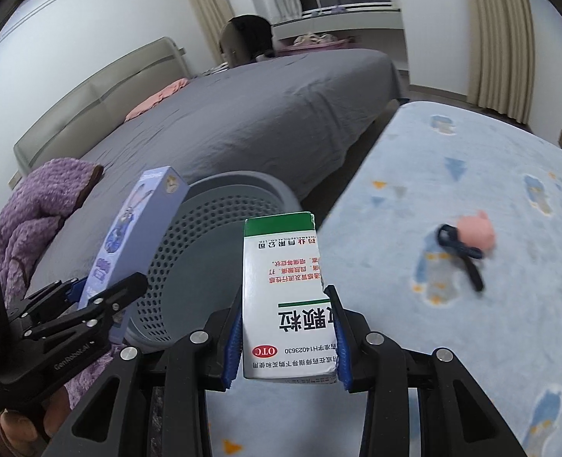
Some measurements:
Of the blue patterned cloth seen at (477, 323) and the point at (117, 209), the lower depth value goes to the blue patterned cloth seen at (477, 323).
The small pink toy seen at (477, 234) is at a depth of 158 mm.
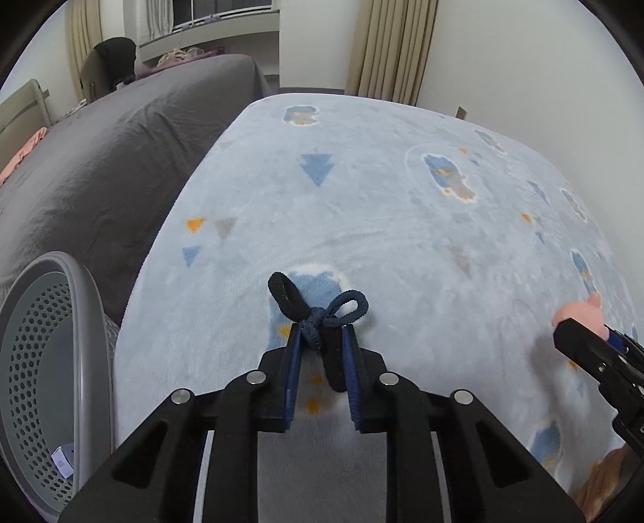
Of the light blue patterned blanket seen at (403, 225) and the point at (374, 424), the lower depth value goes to the point at (374, 424).
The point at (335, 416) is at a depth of 107 mm.
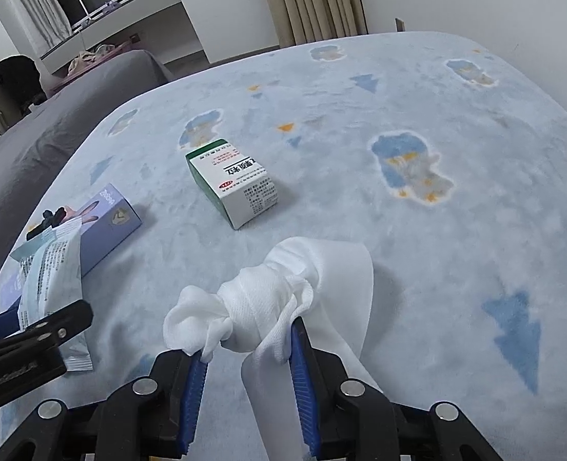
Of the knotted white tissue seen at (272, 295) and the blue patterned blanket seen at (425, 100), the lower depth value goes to the knotted white tissue.
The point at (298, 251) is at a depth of 139 mm.
